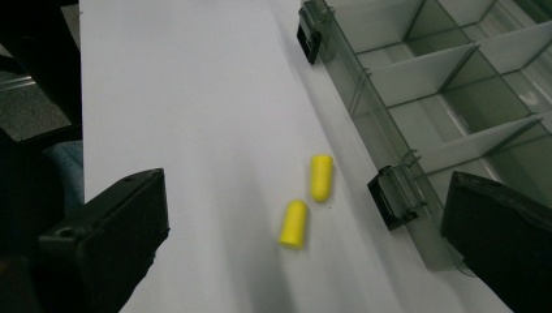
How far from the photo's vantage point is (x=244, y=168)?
16.7 centimetres

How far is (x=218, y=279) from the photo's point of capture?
14.2 cm

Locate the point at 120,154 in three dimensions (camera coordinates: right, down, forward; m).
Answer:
(-0.096, -0.001, 0.174)

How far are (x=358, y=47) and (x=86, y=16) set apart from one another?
0.714ft

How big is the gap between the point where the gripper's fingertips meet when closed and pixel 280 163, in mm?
56

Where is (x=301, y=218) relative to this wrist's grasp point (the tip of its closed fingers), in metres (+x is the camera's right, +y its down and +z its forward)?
(0.004, 0.025, 0.032)

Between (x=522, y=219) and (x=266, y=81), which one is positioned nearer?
(x=522, y=219)

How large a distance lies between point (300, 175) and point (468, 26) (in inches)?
6.83

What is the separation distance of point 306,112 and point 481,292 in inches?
5.19

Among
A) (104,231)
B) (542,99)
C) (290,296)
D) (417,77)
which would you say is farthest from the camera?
(542,99)

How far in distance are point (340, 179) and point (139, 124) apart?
13.1 cm

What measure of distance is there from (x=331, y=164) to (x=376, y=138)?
0.028 metres

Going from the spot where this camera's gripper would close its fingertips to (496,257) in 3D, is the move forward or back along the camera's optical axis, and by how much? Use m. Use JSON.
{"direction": "back", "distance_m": 0.043}

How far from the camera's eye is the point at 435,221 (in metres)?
0.116

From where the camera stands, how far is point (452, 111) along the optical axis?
6.96 inches

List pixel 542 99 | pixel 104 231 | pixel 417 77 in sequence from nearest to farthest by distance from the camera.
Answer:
pixel 104 231
pixel 417 77
pixel 542 99

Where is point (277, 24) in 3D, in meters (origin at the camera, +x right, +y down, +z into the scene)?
(0.002, -0.102, 0.218)

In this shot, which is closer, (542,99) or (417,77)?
(417,77)

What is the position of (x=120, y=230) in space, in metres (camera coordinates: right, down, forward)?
(-0.036, 0.017, 0.066)

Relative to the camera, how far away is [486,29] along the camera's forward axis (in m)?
0.207

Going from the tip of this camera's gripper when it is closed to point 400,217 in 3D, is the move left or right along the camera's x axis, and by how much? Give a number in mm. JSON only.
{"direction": "right", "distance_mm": 49}

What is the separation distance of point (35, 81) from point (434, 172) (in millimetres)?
463

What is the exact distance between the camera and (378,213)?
15.4 cm

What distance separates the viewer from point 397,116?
178 mm

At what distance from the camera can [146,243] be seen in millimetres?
77

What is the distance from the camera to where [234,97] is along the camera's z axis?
0.189 meters

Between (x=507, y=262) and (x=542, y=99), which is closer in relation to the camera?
(x=507, y=262)
